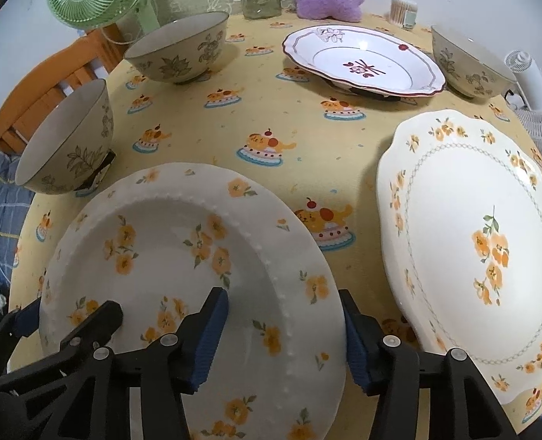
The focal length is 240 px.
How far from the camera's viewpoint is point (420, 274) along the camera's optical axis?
0.113 meters

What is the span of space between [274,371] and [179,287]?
0.074 metres

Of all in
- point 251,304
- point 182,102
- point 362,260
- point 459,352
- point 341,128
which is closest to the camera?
point 459,352

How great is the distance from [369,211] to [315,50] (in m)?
0.211

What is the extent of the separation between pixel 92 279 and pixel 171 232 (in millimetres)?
71

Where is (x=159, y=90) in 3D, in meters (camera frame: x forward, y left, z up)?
(0.246, 0.141, 0.165)

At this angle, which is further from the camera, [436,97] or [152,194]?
[436,97]

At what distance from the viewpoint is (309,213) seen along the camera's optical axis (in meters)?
0.150

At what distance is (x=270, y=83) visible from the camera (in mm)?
218

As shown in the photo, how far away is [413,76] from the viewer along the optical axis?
0.654ft

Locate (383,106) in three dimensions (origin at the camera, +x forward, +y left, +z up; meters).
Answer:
(0.190, -0.105, 0.110)

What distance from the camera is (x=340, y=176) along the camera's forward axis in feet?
0.523

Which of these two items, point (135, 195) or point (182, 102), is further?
point (182, 102)

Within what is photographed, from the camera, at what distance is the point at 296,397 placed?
0.255 feet

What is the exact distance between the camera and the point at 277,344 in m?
0.094

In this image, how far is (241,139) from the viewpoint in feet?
0.604

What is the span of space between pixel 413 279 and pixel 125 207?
172 mm

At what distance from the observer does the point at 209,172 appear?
13.2cm

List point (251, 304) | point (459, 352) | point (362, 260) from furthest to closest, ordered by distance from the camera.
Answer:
point (362, 260)
point (251, 304)
point (459, 352)

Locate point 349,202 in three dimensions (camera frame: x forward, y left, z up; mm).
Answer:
(150, -51, 12)

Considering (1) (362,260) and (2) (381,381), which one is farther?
(1) (362,260)

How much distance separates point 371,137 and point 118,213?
194 mm

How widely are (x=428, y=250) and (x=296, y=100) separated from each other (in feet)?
0.544
